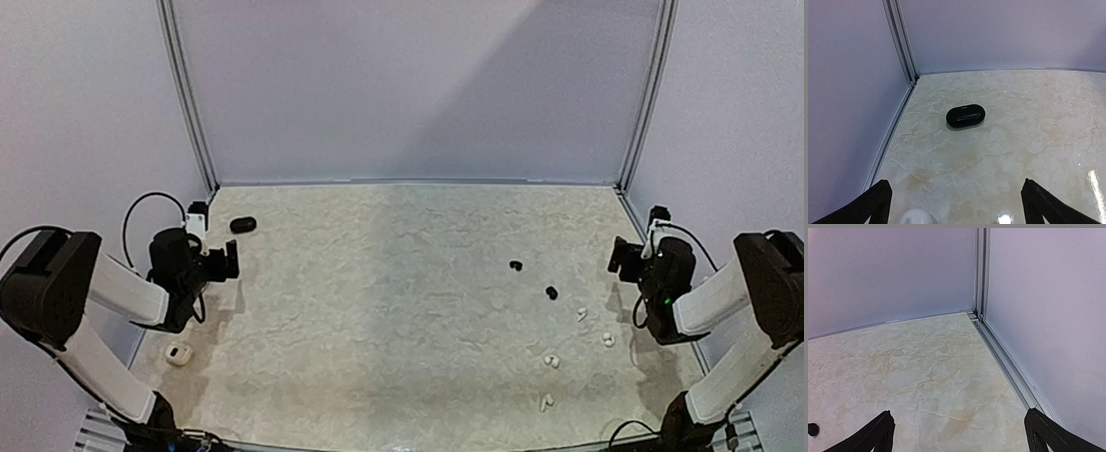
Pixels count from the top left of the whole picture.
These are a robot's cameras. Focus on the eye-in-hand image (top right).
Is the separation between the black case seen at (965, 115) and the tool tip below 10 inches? yep
